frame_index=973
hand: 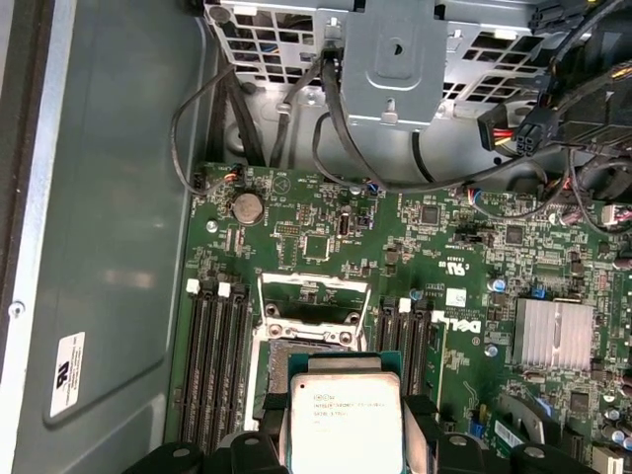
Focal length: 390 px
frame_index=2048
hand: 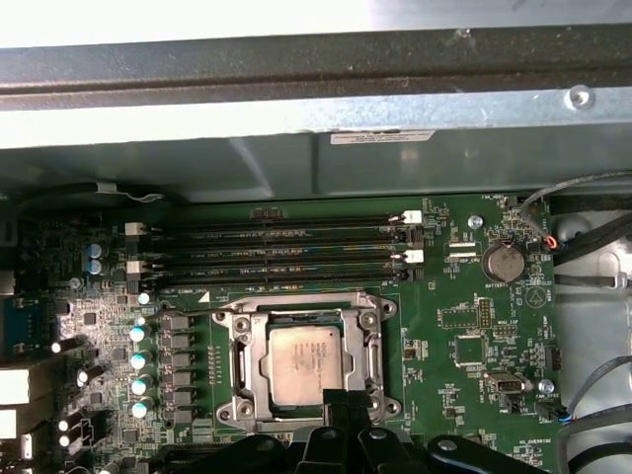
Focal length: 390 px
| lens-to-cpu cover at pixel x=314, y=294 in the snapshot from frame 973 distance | 26.2 centimetres |
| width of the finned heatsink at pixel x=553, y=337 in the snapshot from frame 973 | 4.6 centimetres |
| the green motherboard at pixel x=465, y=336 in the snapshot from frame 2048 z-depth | 22.0 centimetres |
